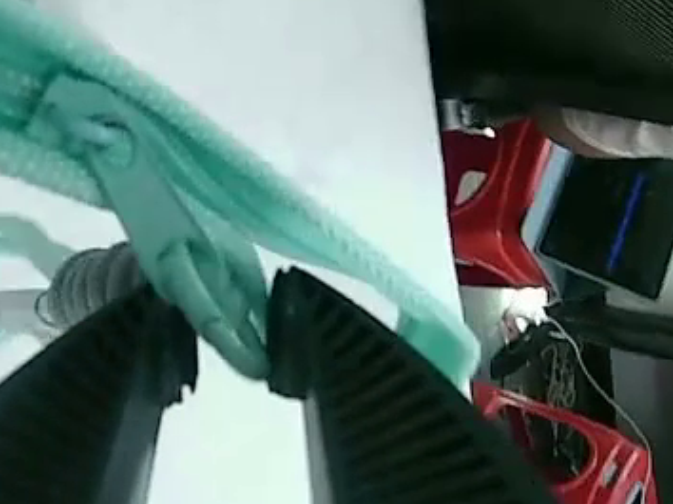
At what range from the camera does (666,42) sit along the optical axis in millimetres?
479

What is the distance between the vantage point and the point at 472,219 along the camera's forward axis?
4.472 ft

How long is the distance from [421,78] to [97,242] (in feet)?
0.761

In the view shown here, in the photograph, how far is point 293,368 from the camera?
122mm

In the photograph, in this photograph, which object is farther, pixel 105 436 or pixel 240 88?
pixel 240 88

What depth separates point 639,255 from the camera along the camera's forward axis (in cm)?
138.9

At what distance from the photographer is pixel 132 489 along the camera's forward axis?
0.099 meters

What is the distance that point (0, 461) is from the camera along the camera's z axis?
90mm

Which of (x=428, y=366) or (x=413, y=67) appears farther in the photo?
(x=413, y=67)

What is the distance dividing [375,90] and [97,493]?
39.2cm

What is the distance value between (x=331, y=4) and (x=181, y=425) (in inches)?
8.42

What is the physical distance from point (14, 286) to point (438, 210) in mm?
285

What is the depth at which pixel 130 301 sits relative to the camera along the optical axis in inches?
4.76

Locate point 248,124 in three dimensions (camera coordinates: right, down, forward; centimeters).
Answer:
(-4.1, -5.9, 38.9)

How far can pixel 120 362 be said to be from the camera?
0.107m

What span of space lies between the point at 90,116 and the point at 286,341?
0.042 metres

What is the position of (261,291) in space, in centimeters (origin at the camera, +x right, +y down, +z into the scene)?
(-1.1, 0.6, 13.0)

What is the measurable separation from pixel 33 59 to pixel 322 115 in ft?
1.063

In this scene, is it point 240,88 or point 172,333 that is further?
point 240,88

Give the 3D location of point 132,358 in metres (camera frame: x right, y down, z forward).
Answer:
(-0.026, 0.013, 0.108)

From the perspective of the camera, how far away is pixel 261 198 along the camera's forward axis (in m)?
0.124
